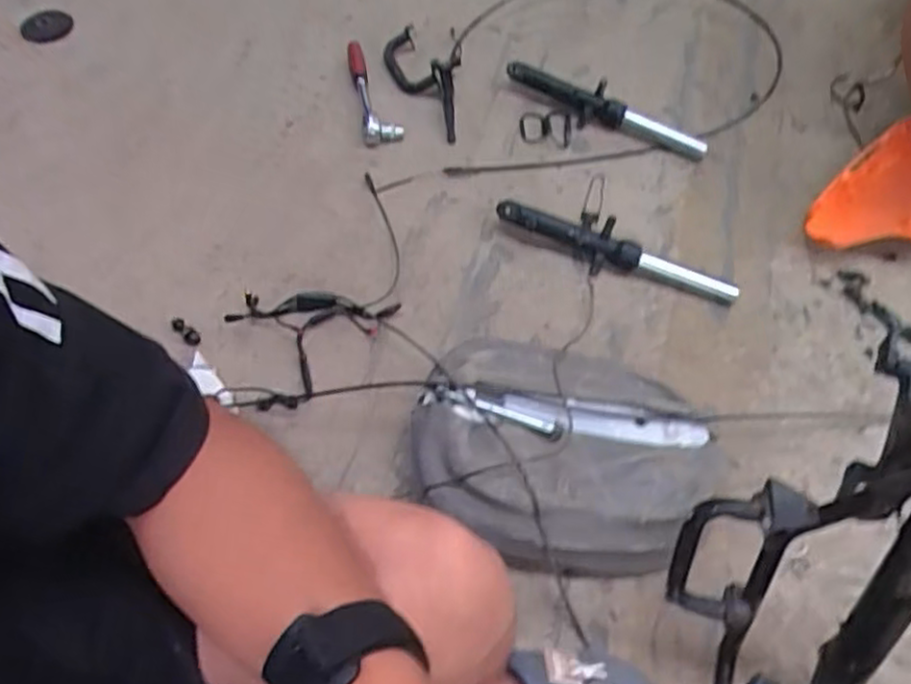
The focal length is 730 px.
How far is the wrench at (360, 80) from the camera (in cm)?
110.5
